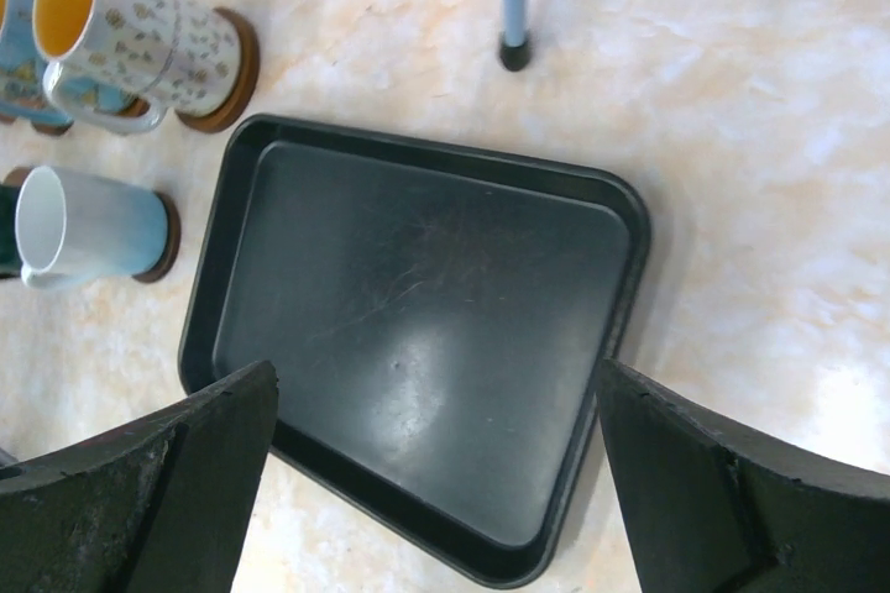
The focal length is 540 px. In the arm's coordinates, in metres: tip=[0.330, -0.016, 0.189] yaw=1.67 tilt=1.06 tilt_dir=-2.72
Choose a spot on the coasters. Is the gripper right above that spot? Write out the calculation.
Coasters: at (245, 74)
Spot straight below the gripper: (593, 367)
Offset right in the picture ≈ -0.282 m
Offset up in the picture ≈ 0.241 m
Picture right, in the arm's axes = (cos(yaw), sin(yaw)) = (cos(1.67), sin(1.67)) = (-0.099, 0.995)
Picture up, in the arm's axes = (-sin(yaw), cos(yaw)) = (-0.995, -0.099)
Move = offset right * picture right + offset up * picture up = -0.282 * (-0.099, 0.995) + 0.241 * (-0.995, -0.099) = (-0.212, -0.304) m
Target = tip + move = (0.330, -0.016) + (-0.212, -0.304) = (0.118, -0.320) m
Distance to move = sqrt((-0.212)^2 + (-0.304)^2) = 0.371 m
Lined up (within 0.02 m)? 0.371 >= 0.02, so no
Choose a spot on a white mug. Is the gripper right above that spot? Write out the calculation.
White mug: at (93, 229)
Spot straight below the gripper: (593, 367)
Offset right in the picture ≈ -0.385 m
Offset up in the picture ≈ 0.108 m
Picture right, in the arm's axes = (cos(yaw), sin(yaw)) = (cos(1.67), sin(1.67)) = (-0.099, 0.995)
Picture up, in the arm's axes = (-sin(yaw), cos(yaw)) = (-0.995, -0.099)
Move = offset right * picture right + offset up * picture up = -0.385 * (-0.099, 0.995) + 0.108 * (-0.995, -0.099) = (-0.069, -0.394) m
Target = tip + move = (0.330, -0.016) + (-0.069, -0.394) = (0.261, -0.410) m
Distance to move = sqrt((-0.069)^2 + (-0.394)^2) = 0.400 m
Lined up (within 0.02 m)? 0.400 >= 0.02, so no
